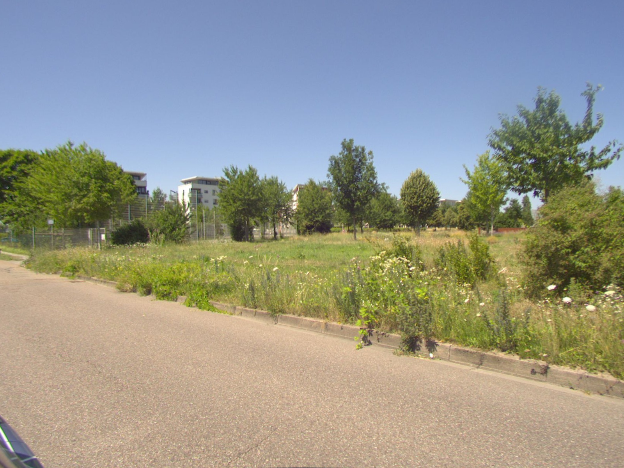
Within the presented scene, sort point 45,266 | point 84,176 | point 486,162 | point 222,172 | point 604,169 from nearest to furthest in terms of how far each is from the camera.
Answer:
point 604,169 → point 45,266 → point 84,176 → point 486,162 → point 222,172

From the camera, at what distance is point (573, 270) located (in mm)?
6209

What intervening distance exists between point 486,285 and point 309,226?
58.9 m

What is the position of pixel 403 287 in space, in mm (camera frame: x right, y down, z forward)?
(1519, 858, 6495)

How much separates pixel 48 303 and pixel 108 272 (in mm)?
3890

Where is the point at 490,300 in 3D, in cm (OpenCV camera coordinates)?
(320, 117, 705)

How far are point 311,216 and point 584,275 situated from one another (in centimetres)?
5416

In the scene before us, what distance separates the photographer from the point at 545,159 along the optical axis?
1247 cm

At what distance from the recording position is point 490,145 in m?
12.9

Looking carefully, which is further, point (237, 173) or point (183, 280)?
point (237, 173)

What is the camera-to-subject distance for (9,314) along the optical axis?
7.61 meters

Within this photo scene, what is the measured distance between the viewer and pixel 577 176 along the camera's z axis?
11.5 meters

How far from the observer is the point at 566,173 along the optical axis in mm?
12979

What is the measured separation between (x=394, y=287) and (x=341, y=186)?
96.9 feet

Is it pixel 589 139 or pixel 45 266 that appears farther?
pixel 45 266

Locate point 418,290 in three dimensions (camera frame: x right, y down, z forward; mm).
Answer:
(1453, 751, 5344)

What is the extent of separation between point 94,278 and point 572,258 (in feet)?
45.1

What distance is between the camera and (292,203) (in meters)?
60.3

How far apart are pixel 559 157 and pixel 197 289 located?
11.7 m

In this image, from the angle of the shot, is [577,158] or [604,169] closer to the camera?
[604,169]

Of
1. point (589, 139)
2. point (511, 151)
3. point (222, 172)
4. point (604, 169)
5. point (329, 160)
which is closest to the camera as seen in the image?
point (604, 169)

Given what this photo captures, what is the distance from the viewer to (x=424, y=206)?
44.4m

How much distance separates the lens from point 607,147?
11.0 metres
